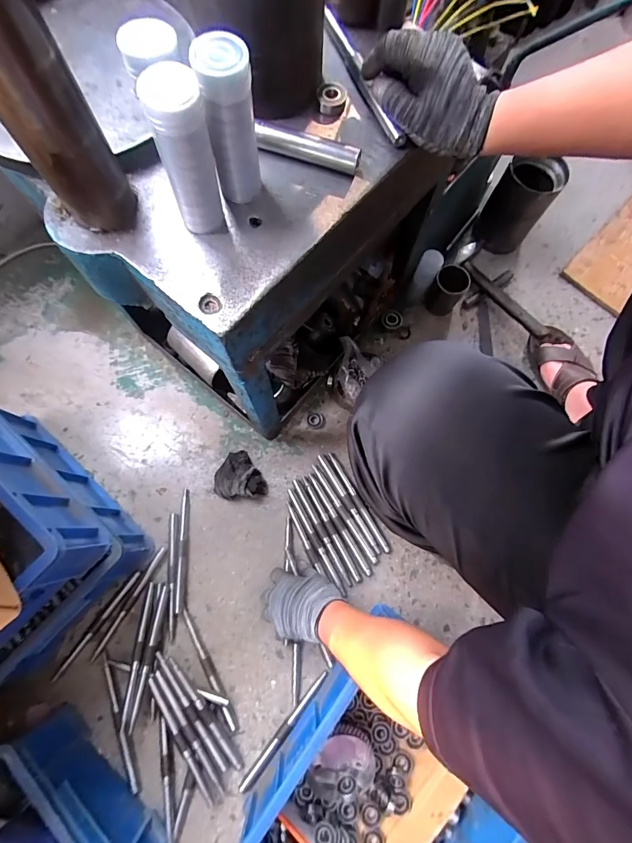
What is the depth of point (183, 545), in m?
0.712
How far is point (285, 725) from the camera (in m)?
0.639
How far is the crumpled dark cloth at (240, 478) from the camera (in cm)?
74.2
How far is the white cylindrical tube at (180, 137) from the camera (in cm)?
32.7
